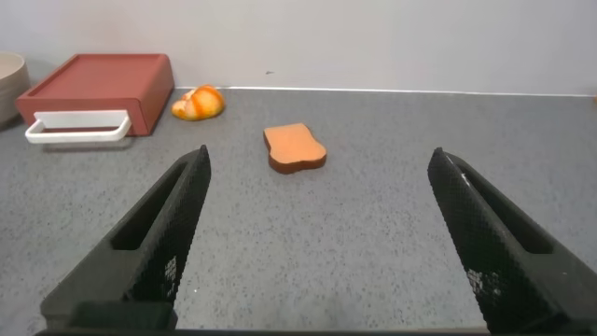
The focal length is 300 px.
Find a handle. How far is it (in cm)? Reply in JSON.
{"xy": [106, 118], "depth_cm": 51.9}
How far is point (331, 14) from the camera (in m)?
0.64
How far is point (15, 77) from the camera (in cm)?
53.3
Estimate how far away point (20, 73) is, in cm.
54.4
